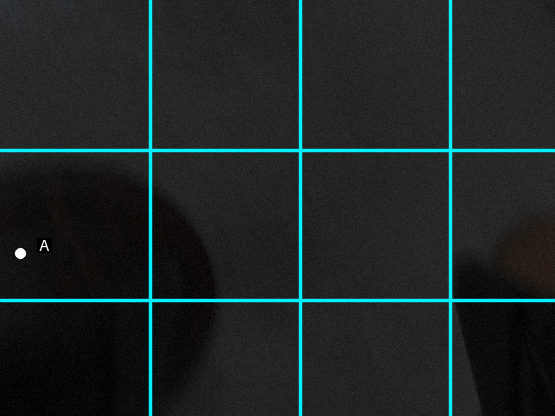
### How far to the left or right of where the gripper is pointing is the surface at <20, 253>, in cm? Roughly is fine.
The arm's lateral step to align the jaws with the surface at <20, 253> is 9 cm left.

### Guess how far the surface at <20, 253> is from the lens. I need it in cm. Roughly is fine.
Along the camera's viewing axis, the surface at <20, 253> is 14 cm out.

